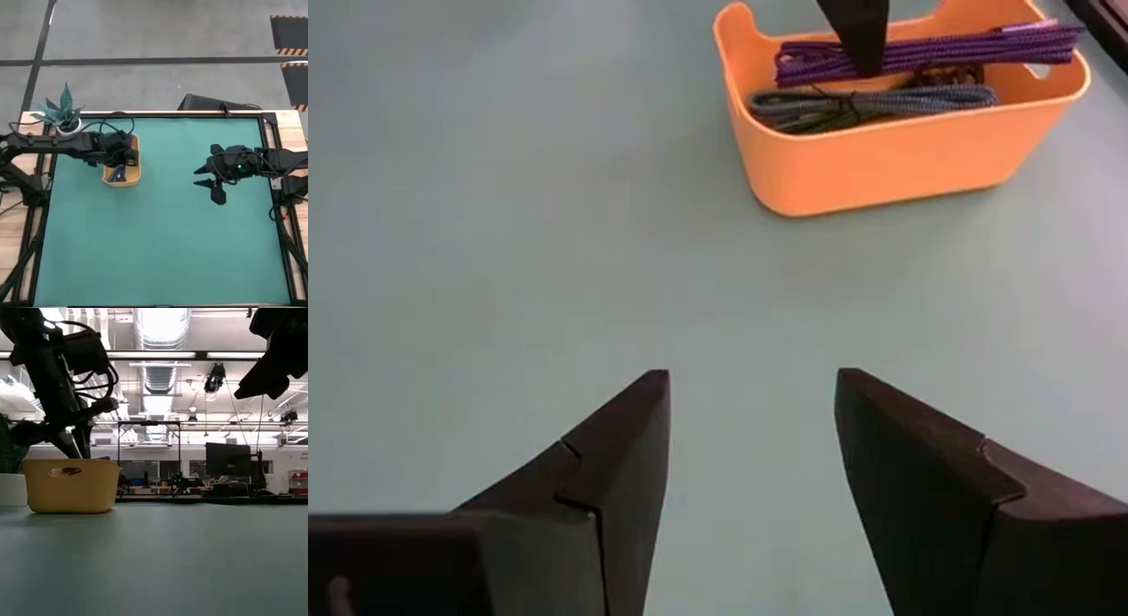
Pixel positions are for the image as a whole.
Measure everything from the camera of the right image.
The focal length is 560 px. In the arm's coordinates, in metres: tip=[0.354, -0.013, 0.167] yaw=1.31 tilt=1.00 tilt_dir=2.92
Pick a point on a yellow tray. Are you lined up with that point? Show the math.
Yellow tray: at (904, 146)
Going straight down, the gripper lands at: (761, 574)
Error right in the picture ≈ 0.089 m
Error up in the picture ≈ 0.201 m
Picture right, in the arm's axes = (cos(yaw), sin(yaw)) = (cos(1.31), sin(1.31)) = (0.258, 0.966)
Picture up, in the arm's axes = (-sin(yaw), cos(yaw)) = (-0.966, 0.258)
Move = error right · picture right + error up · picture up = 0.089 · (0.258, 0.966) + 0.201 · (-0.966, 0.258) = (-0.171, 0.138) m
New position = tip + move = (0.354, -0.013) + (-0.171, 0.138) = (0.183, 0.125) m
Length of the move = √((-0.171)² + 0.138²) = 0.220 m
Lined up (within 0.02 m)? 0.220 ≥ 0.02, so no
